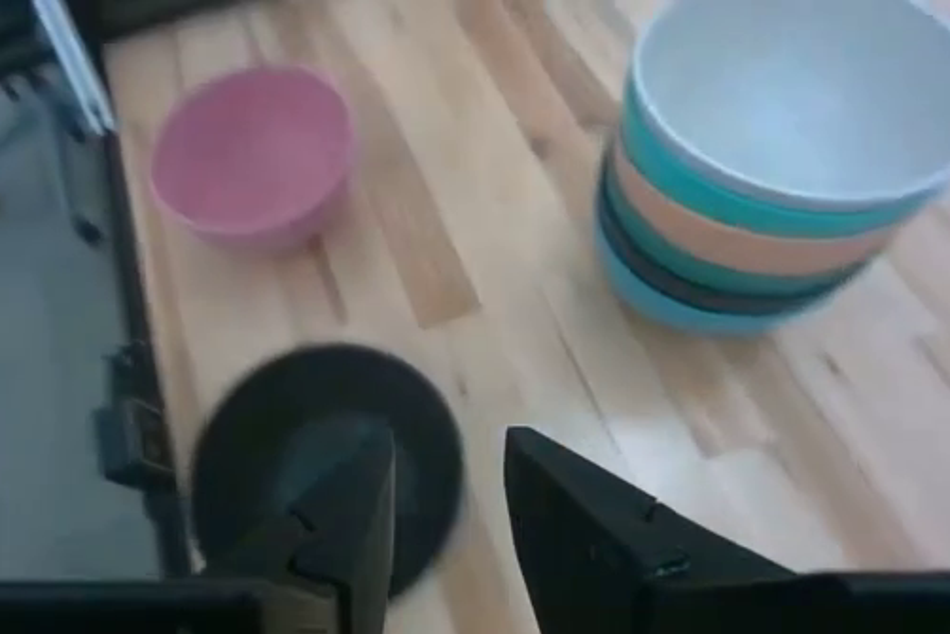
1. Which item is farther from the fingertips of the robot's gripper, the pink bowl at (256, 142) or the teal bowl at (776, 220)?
pink bowl
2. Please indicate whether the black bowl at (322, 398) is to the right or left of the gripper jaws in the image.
left
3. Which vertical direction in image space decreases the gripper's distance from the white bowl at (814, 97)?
up
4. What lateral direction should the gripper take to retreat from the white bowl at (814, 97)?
left
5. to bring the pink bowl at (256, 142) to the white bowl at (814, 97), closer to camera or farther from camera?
closer
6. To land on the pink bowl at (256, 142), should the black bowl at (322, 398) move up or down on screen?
up
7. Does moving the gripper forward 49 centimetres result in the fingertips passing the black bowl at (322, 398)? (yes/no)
yes
